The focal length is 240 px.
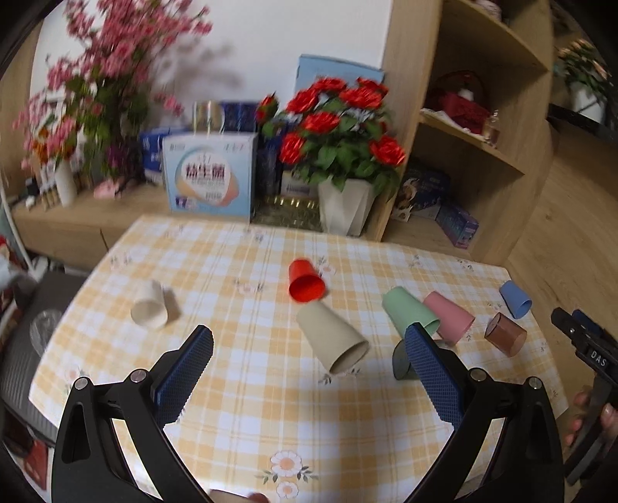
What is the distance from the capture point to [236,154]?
1.868 ft

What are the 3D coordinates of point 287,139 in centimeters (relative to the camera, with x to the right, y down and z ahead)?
(-4.6, -26.5, 48.9)

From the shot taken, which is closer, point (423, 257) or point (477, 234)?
point (423, 257)

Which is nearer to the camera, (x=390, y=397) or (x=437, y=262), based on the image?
(x=390, y=397)

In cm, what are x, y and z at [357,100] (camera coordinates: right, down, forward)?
(9.1, -28.7, 36.0)

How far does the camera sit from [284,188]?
2.710ft

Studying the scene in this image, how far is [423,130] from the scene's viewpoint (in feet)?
2.405

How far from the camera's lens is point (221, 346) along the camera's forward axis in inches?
13.23

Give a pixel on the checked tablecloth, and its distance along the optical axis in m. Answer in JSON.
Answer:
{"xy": [251, 406], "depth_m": 0.271}

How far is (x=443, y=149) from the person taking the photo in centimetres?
76.3

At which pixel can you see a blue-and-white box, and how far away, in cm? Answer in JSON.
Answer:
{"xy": [208, 178], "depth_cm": 61.0}

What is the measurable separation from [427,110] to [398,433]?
60.6 centimetres

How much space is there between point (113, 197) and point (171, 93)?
479 millimetres

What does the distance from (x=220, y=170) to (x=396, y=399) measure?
2.173 ft

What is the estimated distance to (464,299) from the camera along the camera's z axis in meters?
0.502

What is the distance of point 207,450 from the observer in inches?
8.10

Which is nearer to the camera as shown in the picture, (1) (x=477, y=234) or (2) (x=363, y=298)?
(2) (x=363, y=298)

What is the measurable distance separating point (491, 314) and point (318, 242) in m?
0.504

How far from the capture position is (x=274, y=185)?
0.795 metres
